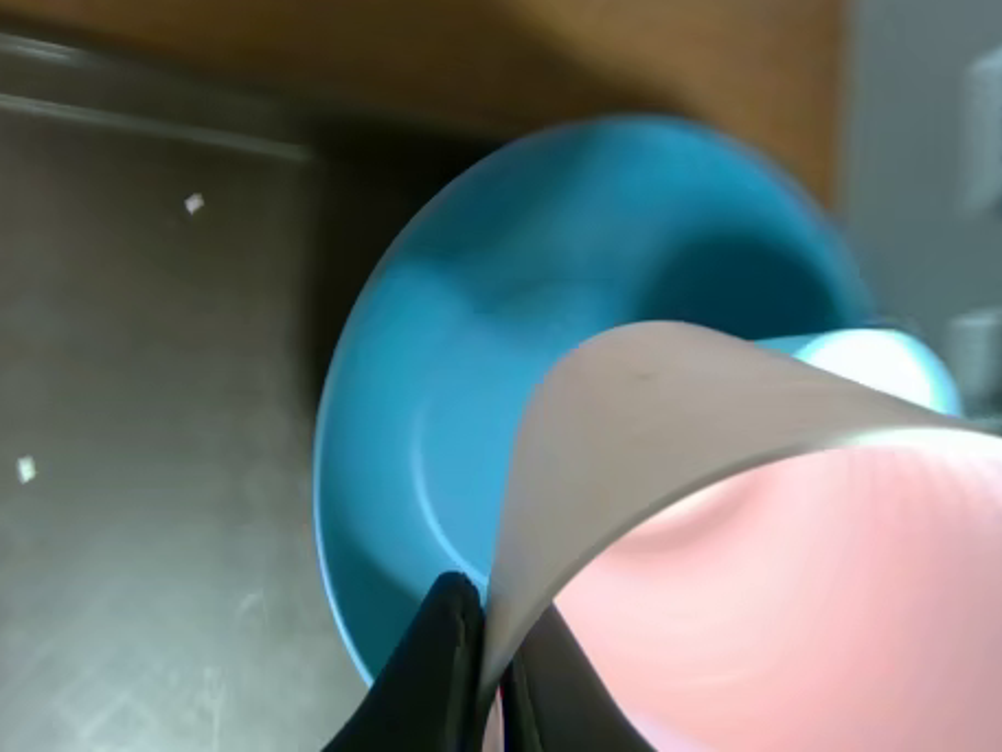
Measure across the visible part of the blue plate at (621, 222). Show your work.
True size ≈ 17.0 cm
Edge pixels: (314, 501), (772, 170)
Size in pixels = √((772 - 314)² + (501 - 170)²) = 565 px
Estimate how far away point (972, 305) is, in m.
0.26
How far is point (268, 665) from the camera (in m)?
0.21
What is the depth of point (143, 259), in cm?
19.6
